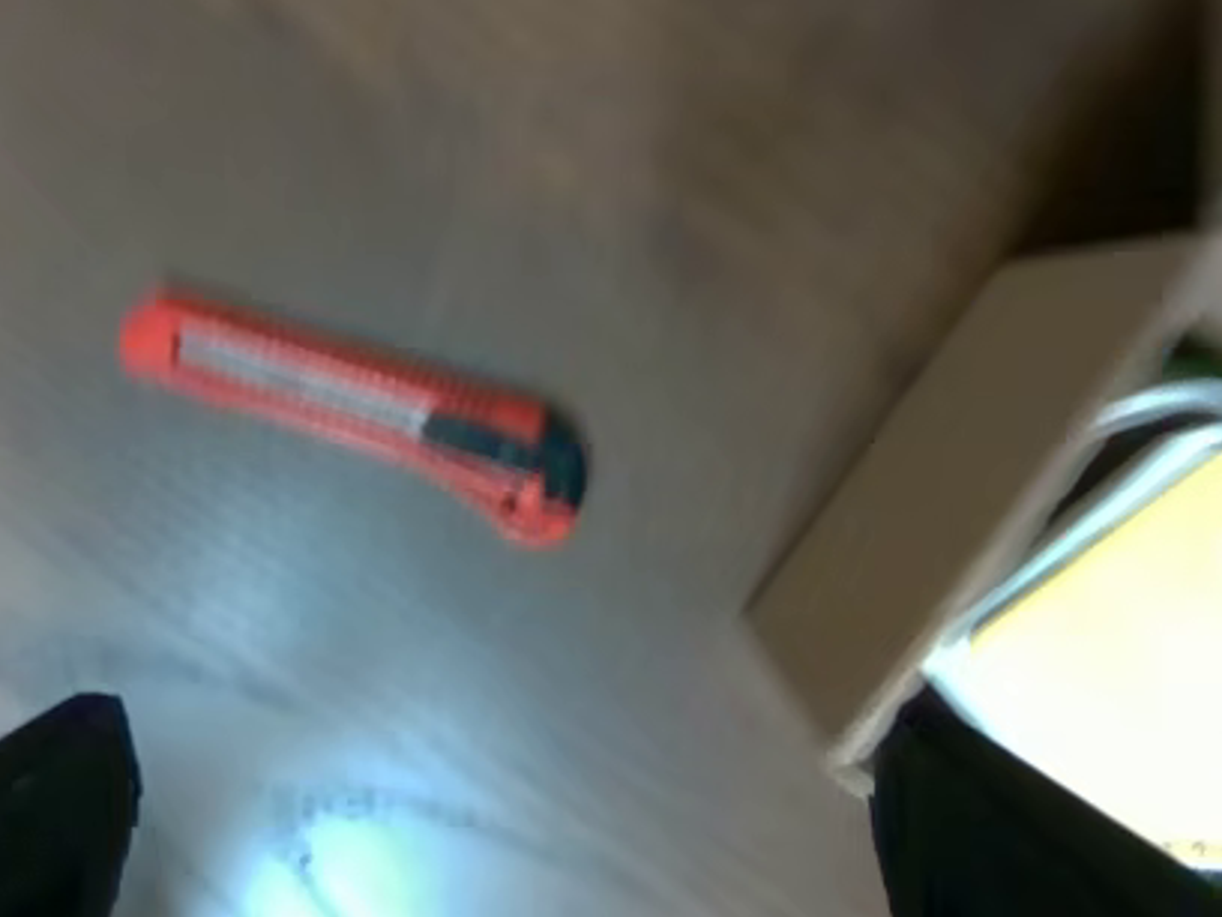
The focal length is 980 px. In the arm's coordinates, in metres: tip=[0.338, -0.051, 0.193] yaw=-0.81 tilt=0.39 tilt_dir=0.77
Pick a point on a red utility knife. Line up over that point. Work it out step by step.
Red utility knife: at (480, 436)
Where the gripper would land: (501, 482)
Offset right in the image ≈ -0.007 m
Offset up in the image ≈ 0.013 m
Image right, in the arm's axes = (cos(yaw), sin(yaw)) = (cos(-0.81), sin(-0.81)) = (0.689, -0.724)
Image up, in the arm's axes = (-sin(yaw), cos(yaw)) = (0.724, 0.689)
Move = offset right · image right + offset up · image up = -0.007 · (0.689, -0.724) + 0.013 · (0.724, 0.689) = (0.005, 0.014) m
New position = tip + move = (0.338, -0.051) + (0.005, 0.014) = (0.343, -0.037) m
Length of the move = √(0.005² + 0.014²) = 0.015 m
Lined up to begin with (within 0.02 m)? 0.015 < 0.02, so yes
